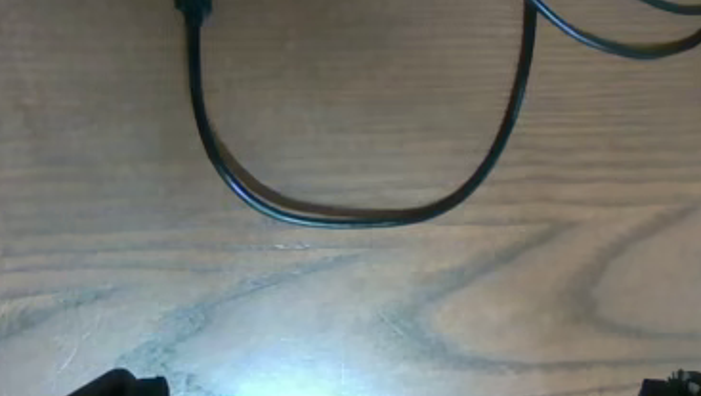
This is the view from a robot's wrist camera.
So how far away from us is pixel x=688, y=33 in this picture?
A. 174 mm
B. 329 mm
B. 329 mm
So how far away from us is pixel x=12, y=381 in this picture?
A. 79 mm
B. 264 mm
C. 144 mm
B. 264 mm
So how far away from us is pixel x=669, y=207 in this picture?
A. 327 mm
B. 458 mm
A. 327 mm
So how far away from us is pixel x=499, y=44 in this picture?
A. 1272 mm
B. 306 mm
C. 624 mm
B. 306 mm
So how far away from us is pixel x=633, y=232 in this picture?
A. 179 mm
B. 322 mm
B. 322 mm
